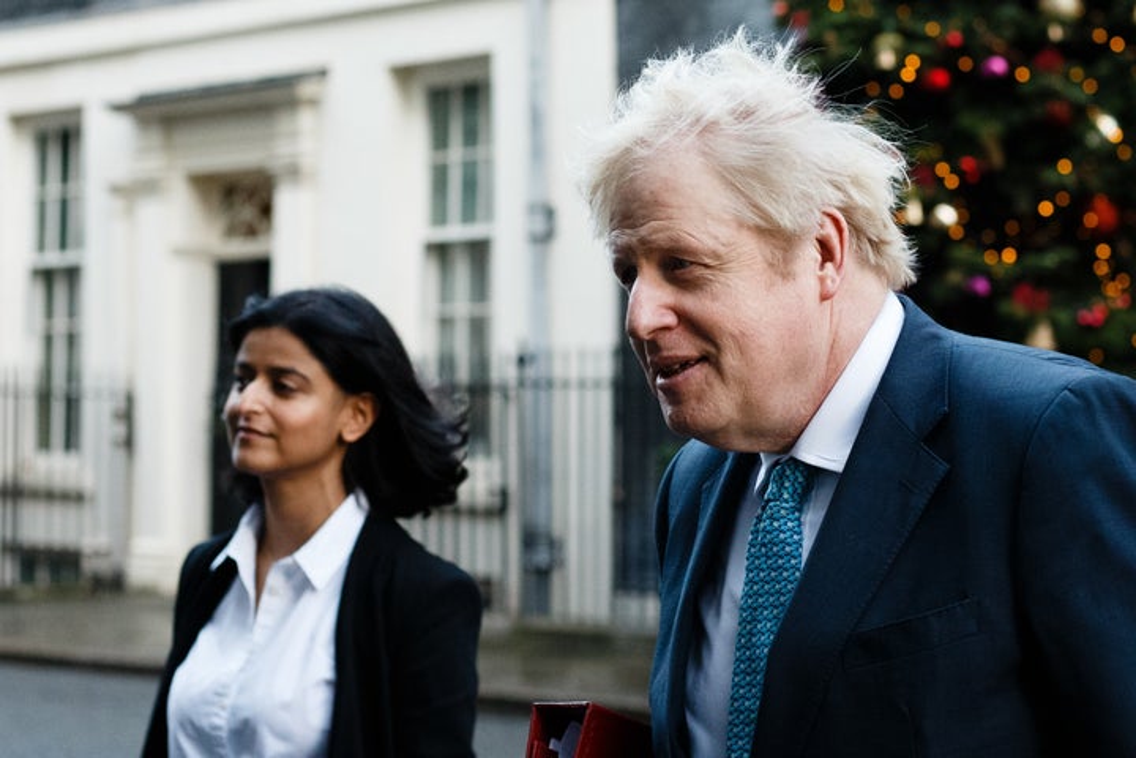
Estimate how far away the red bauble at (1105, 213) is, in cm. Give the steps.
Edge pixels: (1102, 194), (1102, 233)
True size ≈ 20.9 cm
Size in pixels = 233 − 194 = 39 px
Focal length ≈ 1610 px
Distance from the camera = focal length × true size ÷ size in pixels = 1610 × 20.9 ÷ 39 = 862.8 cm
